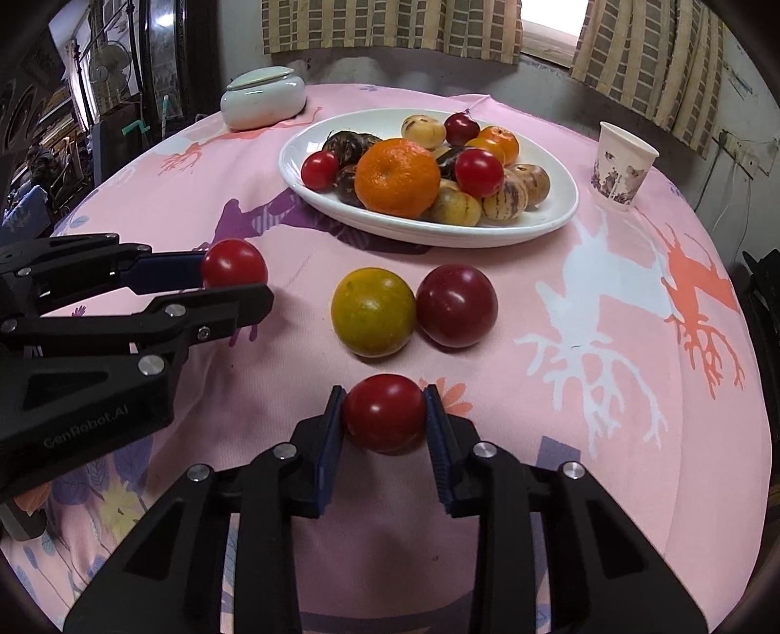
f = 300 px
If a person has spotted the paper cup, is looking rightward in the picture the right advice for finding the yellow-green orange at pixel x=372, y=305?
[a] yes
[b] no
b
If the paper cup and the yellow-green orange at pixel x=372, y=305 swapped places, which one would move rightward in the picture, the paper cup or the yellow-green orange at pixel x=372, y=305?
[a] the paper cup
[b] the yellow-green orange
b
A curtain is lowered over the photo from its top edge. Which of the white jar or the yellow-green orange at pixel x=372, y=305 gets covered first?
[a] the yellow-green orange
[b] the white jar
b
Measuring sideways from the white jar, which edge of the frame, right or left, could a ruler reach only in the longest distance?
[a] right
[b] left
a
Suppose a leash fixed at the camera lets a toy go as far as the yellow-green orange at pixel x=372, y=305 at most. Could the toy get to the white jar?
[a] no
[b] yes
a
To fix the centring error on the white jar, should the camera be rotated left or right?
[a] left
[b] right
a
